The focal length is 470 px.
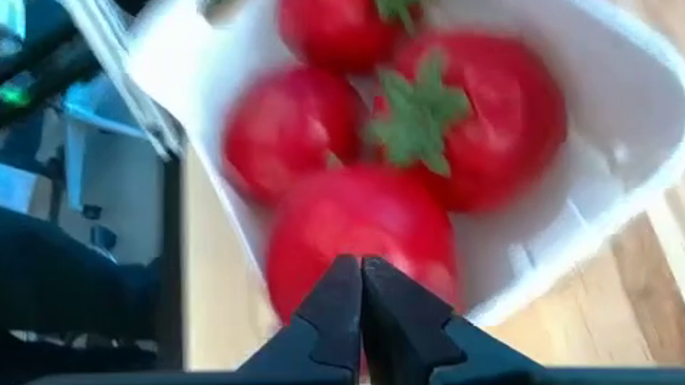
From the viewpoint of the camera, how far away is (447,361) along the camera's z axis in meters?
0.061

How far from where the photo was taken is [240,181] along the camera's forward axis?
0.195 meters

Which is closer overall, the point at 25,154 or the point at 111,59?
the point at 111,59

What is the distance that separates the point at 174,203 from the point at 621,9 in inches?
10.07

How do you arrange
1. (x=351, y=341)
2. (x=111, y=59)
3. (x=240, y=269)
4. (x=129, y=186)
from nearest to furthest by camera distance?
(x=351, y=341) < (x=240, y=269) < (x=111, y=59) < (x=129, y=186)

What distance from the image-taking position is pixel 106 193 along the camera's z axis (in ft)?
5.019

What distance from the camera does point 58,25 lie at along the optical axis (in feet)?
1.303

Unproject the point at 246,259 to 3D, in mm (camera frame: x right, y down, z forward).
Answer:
(-53, 36, 250)

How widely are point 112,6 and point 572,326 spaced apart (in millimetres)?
303

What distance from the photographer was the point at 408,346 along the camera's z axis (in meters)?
0.068

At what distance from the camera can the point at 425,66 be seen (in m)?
0.158

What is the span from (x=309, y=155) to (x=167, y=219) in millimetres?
149

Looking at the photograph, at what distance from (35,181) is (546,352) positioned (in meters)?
1.961

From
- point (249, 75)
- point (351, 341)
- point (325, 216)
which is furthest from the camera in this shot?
point (249, 75)

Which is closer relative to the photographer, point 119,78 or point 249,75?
point 249,75

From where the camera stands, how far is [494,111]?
0.148 meters

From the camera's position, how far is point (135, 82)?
20.5cm

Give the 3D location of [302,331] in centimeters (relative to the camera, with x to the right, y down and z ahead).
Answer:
(-0.6, 2.0, 6.8)

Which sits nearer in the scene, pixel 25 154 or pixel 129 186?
pixel 129 186

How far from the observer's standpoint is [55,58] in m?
0.396

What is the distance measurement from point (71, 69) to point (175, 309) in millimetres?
249

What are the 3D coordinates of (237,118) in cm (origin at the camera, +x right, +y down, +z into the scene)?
(-4.5, -3.2, 19.7)

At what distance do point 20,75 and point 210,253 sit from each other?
0.968 feet
